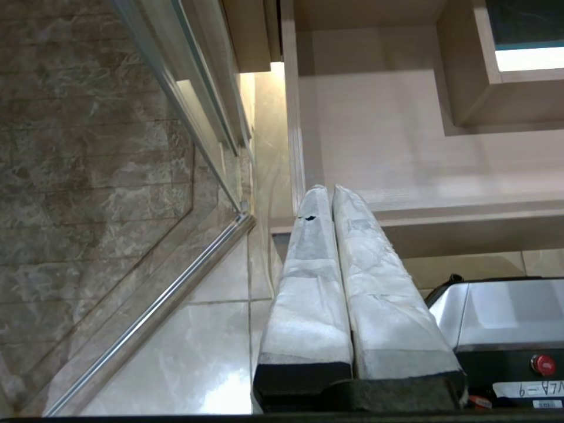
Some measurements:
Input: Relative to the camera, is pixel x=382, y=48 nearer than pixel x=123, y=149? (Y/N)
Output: Y
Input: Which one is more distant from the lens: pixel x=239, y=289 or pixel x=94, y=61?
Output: Pixel x=94, y=61
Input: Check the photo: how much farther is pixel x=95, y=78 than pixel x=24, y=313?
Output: ~0.139 m
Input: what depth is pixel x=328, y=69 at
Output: ~0.603 m
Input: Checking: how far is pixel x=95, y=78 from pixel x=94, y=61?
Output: ~0.045 m
